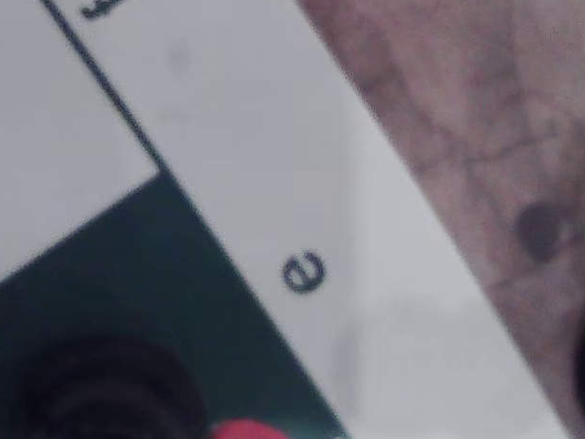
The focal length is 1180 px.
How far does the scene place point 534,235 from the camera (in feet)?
0.453

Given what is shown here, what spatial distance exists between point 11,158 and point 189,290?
0.081ft

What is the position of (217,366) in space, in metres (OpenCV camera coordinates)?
(-0.008, 0.017, 0.133)

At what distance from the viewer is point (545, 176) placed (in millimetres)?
138

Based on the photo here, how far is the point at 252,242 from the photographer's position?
13.3cm

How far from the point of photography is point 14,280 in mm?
129

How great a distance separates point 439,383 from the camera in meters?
0.137

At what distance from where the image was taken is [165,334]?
132mm

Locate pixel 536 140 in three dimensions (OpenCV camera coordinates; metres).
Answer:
(0.030, -0.009, 0.137)

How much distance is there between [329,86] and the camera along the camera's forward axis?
133 mm

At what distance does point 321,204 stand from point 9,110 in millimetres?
37

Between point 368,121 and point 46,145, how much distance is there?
0.120 feet

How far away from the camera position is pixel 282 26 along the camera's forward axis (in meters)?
0.132

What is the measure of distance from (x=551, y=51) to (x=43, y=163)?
0.062m

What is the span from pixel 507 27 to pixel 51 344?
65 mm

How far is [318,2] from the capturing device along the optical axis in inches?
5.24

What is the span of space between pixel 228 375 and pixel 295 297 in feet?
0.038

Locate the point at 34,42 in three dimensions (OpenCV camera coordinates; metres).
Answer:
(-0.029, -0.020, 0.128)
